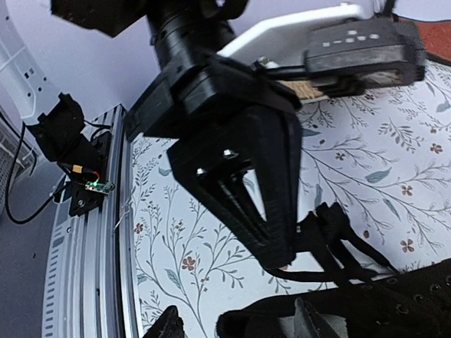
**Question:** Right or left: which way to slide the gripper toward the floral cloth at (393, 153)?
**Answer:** For the floral cloth at (393, 153), it's right.

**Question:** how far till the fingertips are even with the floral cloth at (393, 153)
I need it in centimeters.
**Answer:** Still 18.9 cm.

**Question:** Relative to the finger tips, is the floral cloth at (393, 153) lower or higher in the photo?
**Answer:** In the photo, the floral cloth at (393, 153) appears higher than the finger tips.

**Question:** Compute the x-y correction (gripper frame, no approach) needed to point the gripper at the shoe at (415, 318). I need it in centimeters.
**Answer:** The gripper should go 11.1 cm right and 4.1 cm down.

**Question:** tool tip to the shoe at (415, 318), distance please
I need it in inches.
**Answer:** About 4.7 in from the shoe at (415, 318).

